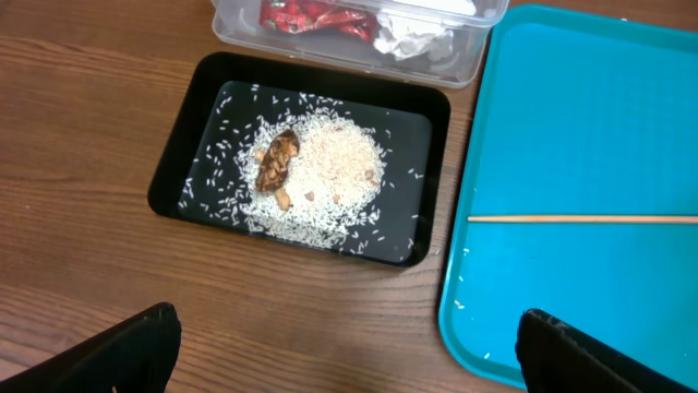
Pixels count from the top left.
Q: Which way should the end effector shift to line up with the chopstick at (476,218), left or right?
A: To line up with the chopstick at (476,218), the gripper must shift right.
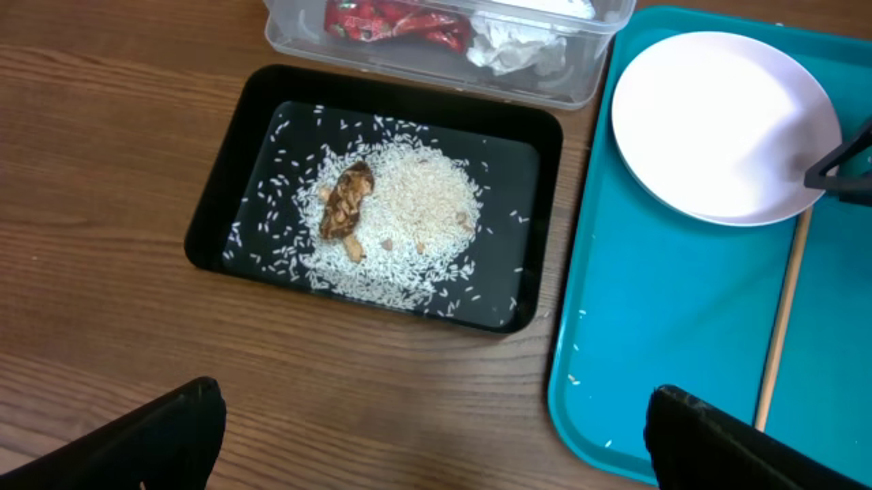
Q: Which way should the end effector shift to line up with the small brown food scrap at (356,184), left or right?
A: To line up with the small brown food scrap at (356,184), the gripper must shift left.
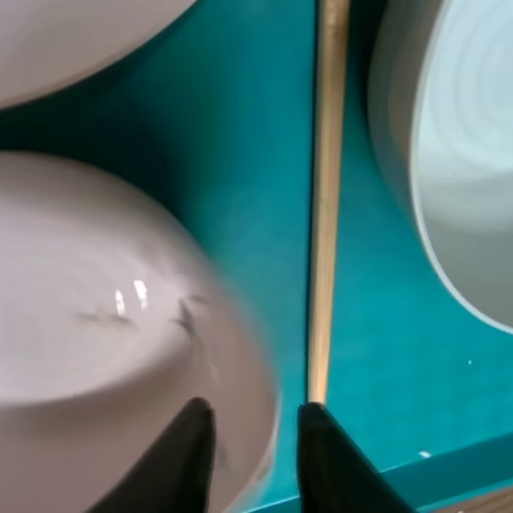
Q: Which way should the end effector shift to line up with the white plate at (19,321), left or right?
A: To line up with the white plate at (19,321), the gripper must shift left.
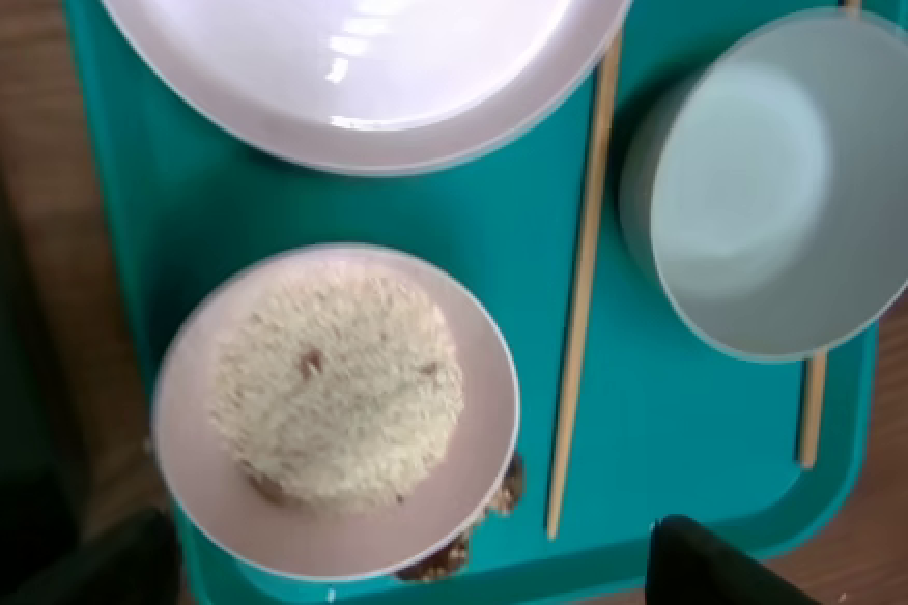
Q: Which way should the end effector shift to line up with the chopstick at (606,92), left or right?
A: To line up with the chopstick at (606,92), the gripper must shift right.
